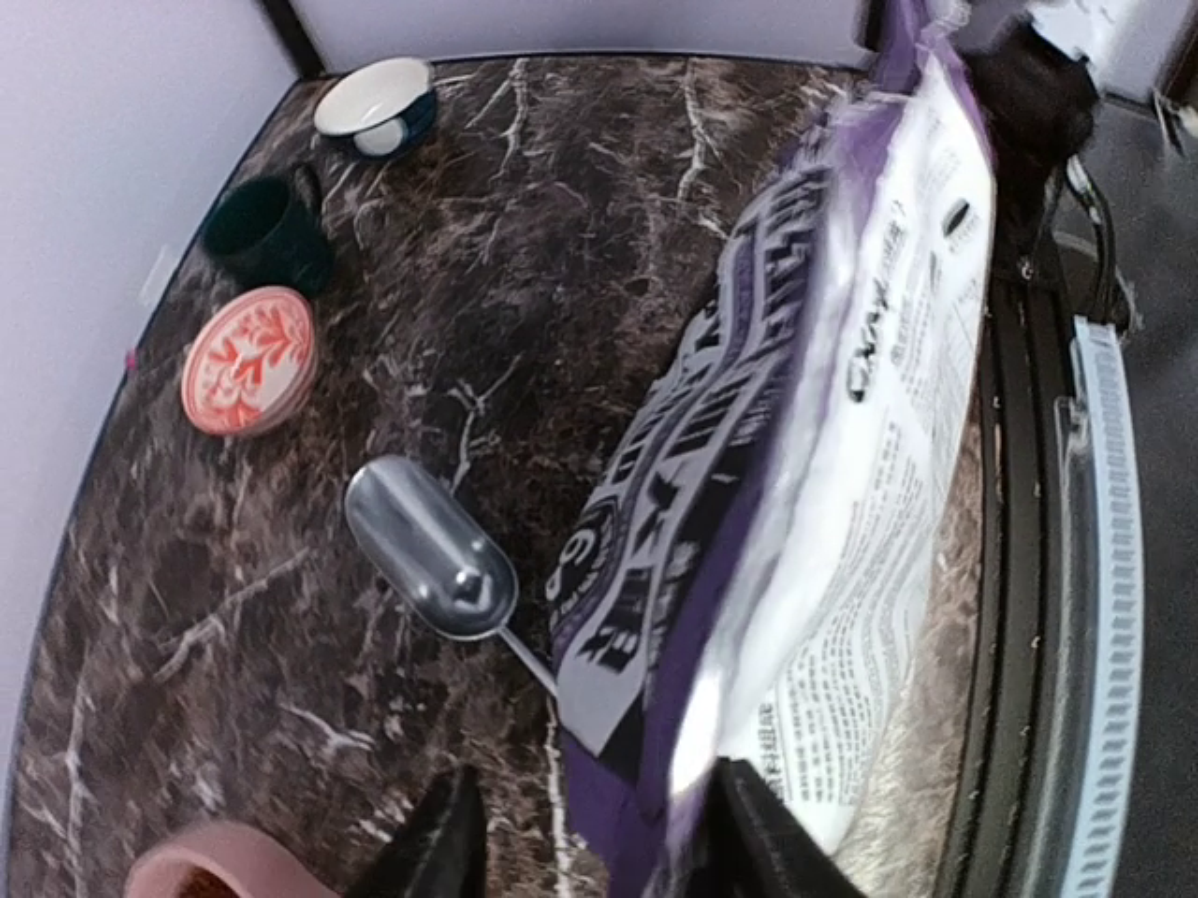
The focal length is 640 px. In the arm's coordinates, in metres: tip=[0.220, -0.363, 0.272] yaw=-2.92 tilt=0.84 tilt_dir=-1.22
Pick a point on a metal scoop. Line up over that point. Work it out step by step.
Metal scoop: at (431, 550)
Where the gripper would land: (662, 739)
Error right in the picture: about -0.116 m
Error up in the picture: about 0.099 m
Picture right, in the arm's axes = (cos(yaw), sin(yaw)) = (cos(-2.92), sin(-2.92)) = (-0.976, -0.220)
Picture up, in the arm's axes = (-sin(yaw), cos(yaw)) = (0.220, -0.976)
Move = error right * picture right + error up * picture up = -0.116 * (-0.976, -0.220) + 0.099 * (0.220, -0.976) = (0.135, -0.071) m
New position = tip + move = (0.220, -0.363) + (0.135, -0.071) = (0.355, -0.434) m
Distance to move = sqrt(0.135^2 + (-0.071)^2) = 0.153 m
Lined up before the move (within 0.02 m)? 0.153 >= 0.02, so no
